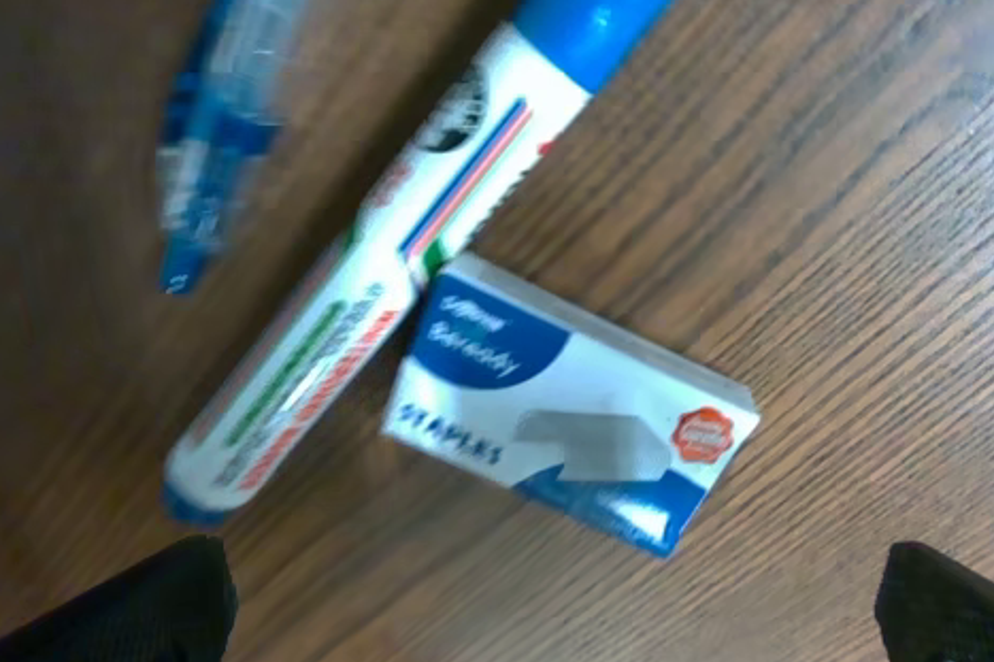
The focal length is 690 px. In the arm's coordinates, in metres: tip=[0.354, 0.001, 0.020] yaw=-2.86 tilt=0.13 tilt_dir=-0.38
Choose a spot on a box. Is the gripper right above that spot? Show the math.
Box: pixel (543, 401)
Spot straight below the gripper: (567, 502)
Offset right in the image: about -0.004 m
Offset up in the image: about 0.018 m
Image right, in the arm's axes = (cos(yaw), sin(yaw)) = (cos(-2.86), sin(-2.86)) = (-0.961, -0.278)
Image up, in the arm's axes = (-sin(yaw), cos(yaw)) = (0.278, -0.961)
Move = offset right * image right + offset up * image up = -0.004 * (-0.961, -0.278) + 0.018 * (0.278, -0.961) = (0.009, -0.016) m
Goal = tip + move = (0.354, 0.001) + (0.009, -0.016) = (0.363, -0.015) m
Length of the move = sqrt(0.009^2 + (-0.016)^2) = 0.018 m
Lined up (within 0.02 m)? 0.018 < 0.02, so yes
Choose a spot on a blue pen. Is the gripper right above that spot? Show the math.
Blue pen: pixel (220, 126)
Spot straight below the gripper: (567, 502)
Offset right in the image: about -0.052 m
Offset up in the image: about 0.057 m
Image right, in the arm's axes = (cos(yaw), sin(yaw)) = (cos(-2.86), sin(-2.86)) = (-0.961, -0.278)
Image up, in the arm's axes = (-sin(yaw), cos(yaw)) = (0.278, -0.961)
Move = offset right * image right + offset up * image up = -0.052 * (-0.961, -0.278) + 0.057 * (0.278, -0.961) = (0.066, -0.040) m
Goal = tip + move = (0.354, 0.001) + (0.066, -0.040) = (0.420, -0.039) m
Length of the move = sqrt(0.066^2 + (-0.040)^2) = 0.077 m
Lined up (within 0.02 m)? 0.077 >= 0.02, so no
